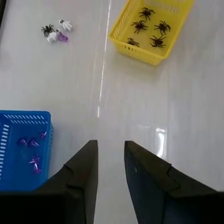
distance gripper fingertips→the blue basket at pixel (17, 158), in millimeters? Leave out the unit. 318
